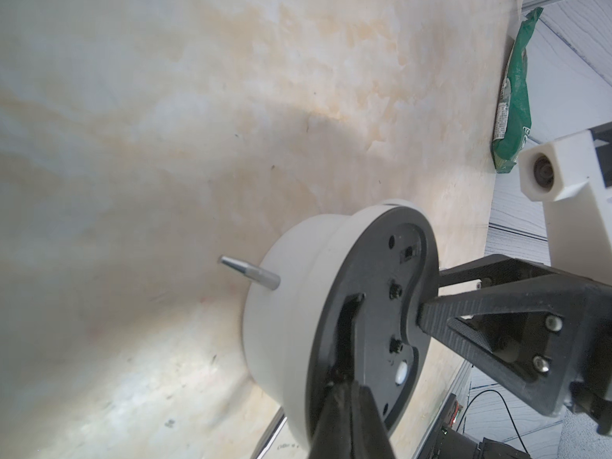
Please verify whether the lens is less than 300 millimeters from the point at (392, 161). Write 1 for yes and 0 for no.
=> 1
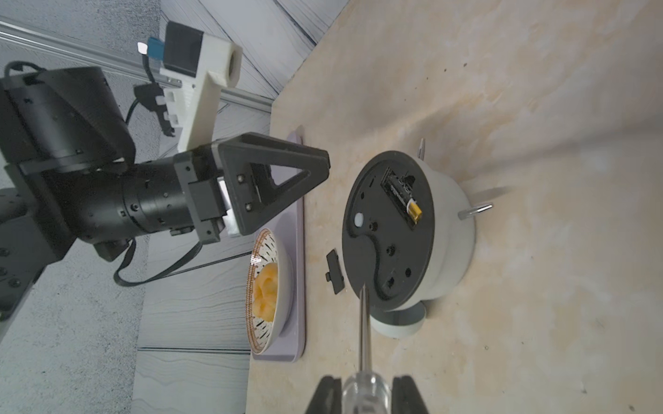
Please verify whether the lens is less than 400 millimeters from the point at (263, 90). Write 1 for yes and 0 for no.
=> 0
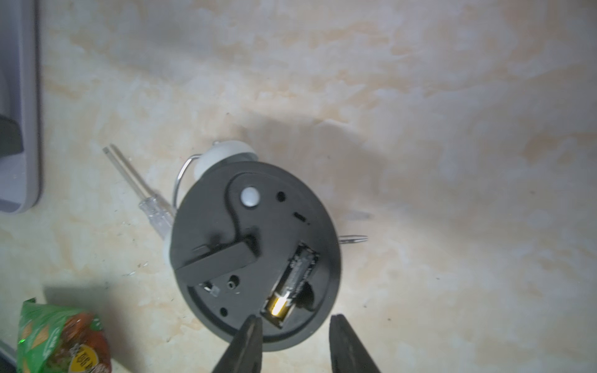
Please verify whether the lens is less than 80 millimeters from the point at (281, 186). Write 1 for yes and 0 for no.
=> 0
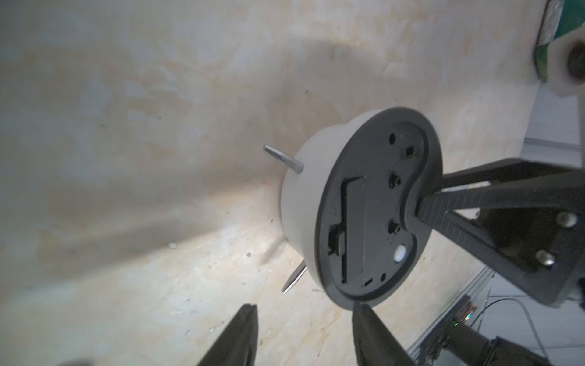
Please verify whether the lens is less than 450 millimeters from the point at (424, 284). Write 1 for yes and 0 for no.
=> 1
